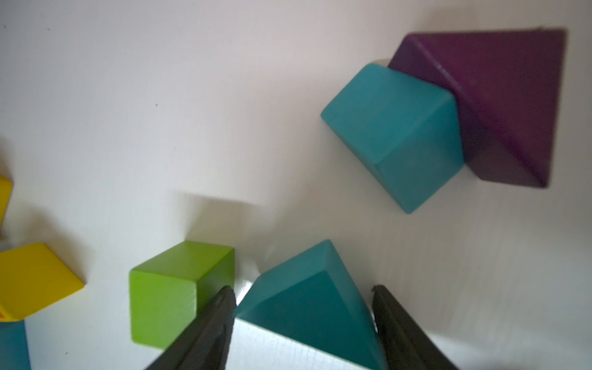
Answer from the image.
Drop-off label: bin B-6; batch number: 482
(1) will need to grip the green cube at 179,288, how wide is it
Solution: Approx. 0.030 metres
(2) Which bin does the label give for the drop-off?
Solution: The label gives bin B-6.
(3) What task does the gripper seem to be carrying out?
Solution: It seems to be picking up or placing a block on the table.
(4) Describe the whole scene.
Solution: Several solid-coloured blocks sit on a plain white surface, including teal, green, purple and yellow ones. Dark gripper fingers reach in from the bottom edge around a teal block with sloping sides.
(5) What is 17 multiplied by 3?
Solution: 17 multiplied by 3 is 51.
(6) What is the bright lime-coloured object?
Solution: It is a green block shaped like a cube.
